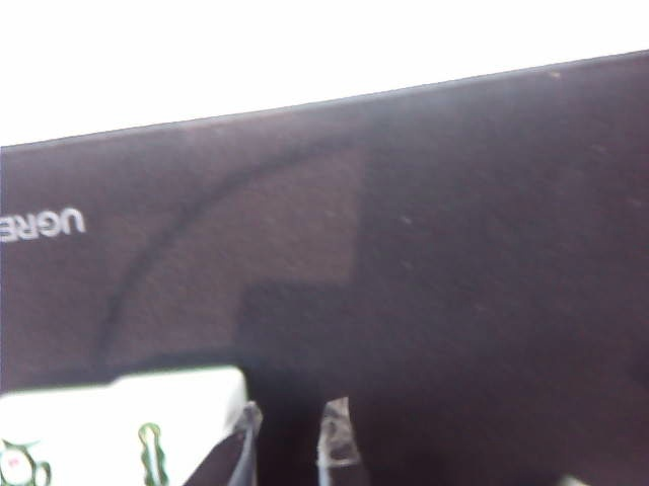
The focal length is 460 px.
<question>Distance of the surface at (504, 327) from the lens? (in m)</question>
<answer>Somewhere near 0.116 metres.</answer>
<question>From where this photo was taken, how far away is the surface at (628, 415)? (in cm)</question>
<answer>The depth is 11.6 centimetres.</answer>
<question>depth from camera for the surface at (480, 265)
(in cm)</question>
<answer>About 11.5 centimetres from the camera.</answer>
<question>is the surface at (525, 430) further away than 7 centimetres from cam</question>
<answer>yes</answer>
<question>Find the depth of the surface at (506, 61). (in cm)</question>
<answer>Roughly 11.2 centimetres.</answer>
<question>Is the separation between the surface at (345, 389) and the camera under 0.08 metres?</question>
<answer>no</answer>
